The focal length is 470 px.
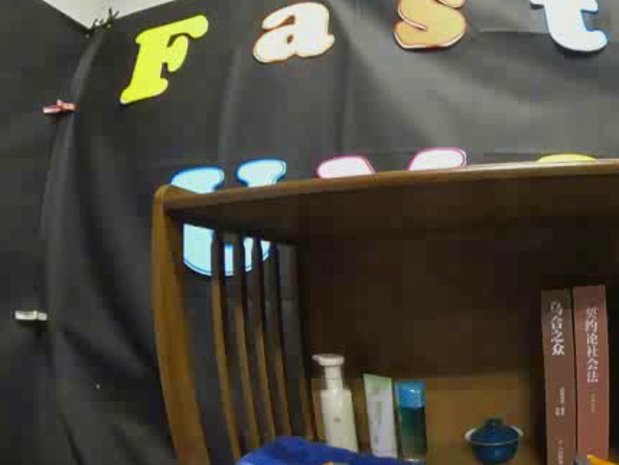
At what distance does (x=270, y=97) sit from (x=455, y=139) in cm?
50.5

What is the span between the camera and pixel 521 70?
42.05 inches

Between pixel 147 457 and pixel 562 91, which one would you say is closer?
pixel 562 91

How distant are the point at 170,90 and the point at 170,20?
342 mm

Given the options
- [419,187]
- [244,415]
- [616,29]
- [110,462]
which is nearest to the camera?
[419,187]

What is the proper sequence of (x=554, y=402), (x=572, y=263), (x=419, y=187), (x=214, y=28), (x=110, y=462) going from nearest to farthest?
(x=419, y=187) < (x=554, y=402) < (x=572, y=263) < (x=110, y=462) < (x=214, y=28)

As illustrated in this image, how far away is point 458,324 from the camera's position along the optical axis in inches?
25.68

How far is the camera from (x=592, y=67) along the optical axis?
1.016m

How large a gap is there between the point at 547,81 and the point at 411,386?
95.4 centimetres

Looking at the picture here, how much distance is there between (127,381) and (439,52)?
131.3 cm

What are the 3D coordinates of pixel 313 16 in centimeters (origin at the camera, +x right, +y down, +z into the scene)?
(-3.5, -71.5, 125.5)

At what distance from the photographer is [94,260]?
1268 millimetres

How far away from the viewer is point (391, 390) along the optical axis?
58.5 centimetres

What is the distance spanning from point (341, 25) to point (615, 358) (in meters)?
1.176

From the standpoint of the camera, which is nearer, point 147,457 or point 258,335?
point 258,335

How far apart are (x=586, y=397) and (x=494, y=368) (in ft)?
0.660

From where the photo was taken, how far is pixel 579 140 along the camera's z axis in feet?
3.259

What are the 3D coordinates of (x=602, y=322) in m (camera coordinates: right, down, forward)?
(0.314, 0.112, 0.434)

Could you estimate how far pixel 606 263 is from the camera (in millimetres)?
583

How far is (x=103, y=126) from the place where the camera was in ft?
4.459

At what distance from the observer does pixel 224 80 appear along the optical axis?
4.183 ft

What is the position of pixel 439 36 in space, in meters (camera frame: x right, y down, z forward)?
(0.309, -0.614, 1.148)

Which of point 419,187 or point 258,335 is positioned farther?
point 258,335
